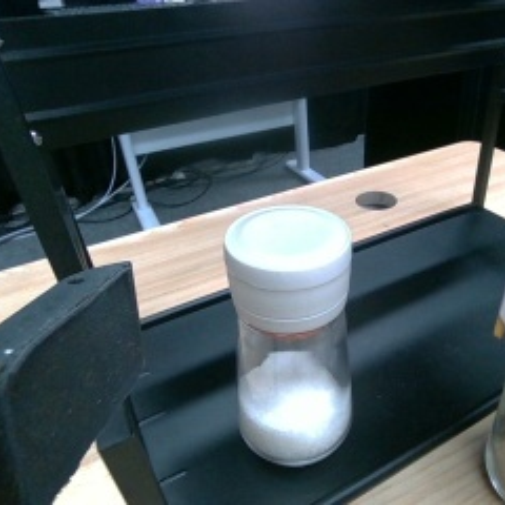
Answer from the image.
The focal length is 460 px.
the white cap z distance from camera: 18.3 centimetres.
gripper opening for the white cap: 5.1 centimetres.
